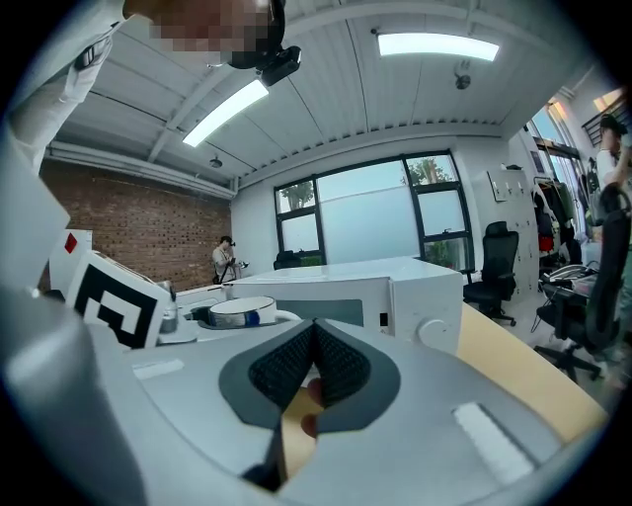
(1) Estimate the distance between the camera and the spot at pixel <267, 227>. (Unit: meters) Round it.
Solution: 2.9m
(2) Camera-to-spot at pixel <346, 220> range in meters? Round it.
Solution: 2.5m
(3) distance camera the spot at pixel <212, 178>
(Unit: meters) Round it.
Solution: 2.7m
(4) camera to the spot at pixel <233, 237> distance pls
(Unit: meters) Round it.
Solution: 3.2m
(5) What's the as-the-crow-flies distance from the spot at pixel <233, 237> to the spot at pixel <346, 220> in meters? Round it.
Solution: 2.6m
(6) please estimate depth for the spot at pixel <376, 170>
(Unit: meters) Round it.
Solution: 2.3m
